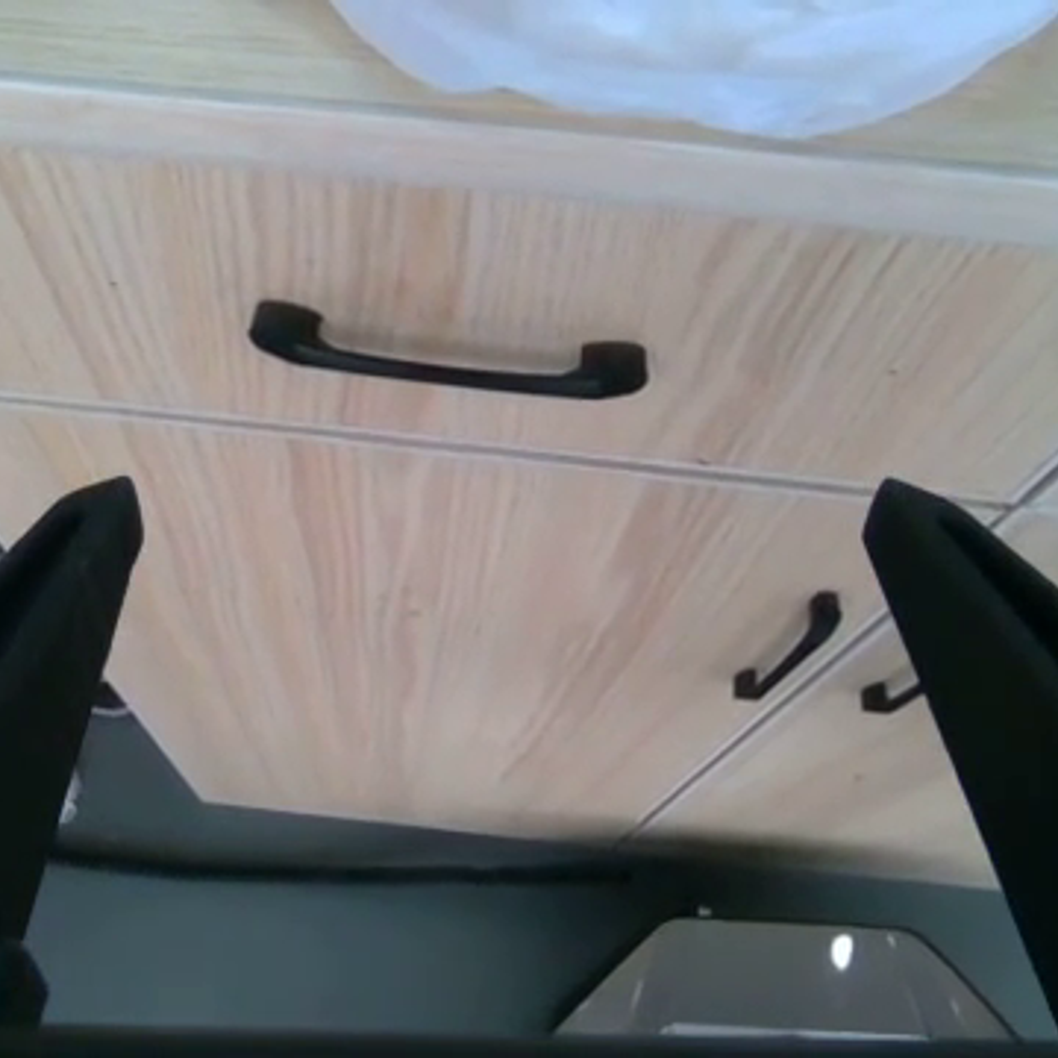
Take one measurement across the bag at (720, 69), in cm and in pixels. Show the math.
Real span ≈ 12.9 cm
Edge pixels: (401, 69), (980, 69)
Span in pixels = 980 - 401 = 579 px
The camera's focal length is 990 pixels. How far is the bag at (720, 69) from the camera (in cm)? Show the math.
Depth = focal length × real span / span in pixels = 990 × 12.9 / 579 = 22.1 cm
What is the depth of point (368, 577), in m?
0.483
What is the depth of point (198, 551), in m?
0.477
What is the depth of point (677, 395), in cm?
33.3
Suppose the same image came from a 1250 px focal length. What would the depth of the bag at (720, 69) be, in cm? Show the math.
Depth = focal length × real span / span in pixels = 1250 × 12.9 / 579 = 27.8 cm
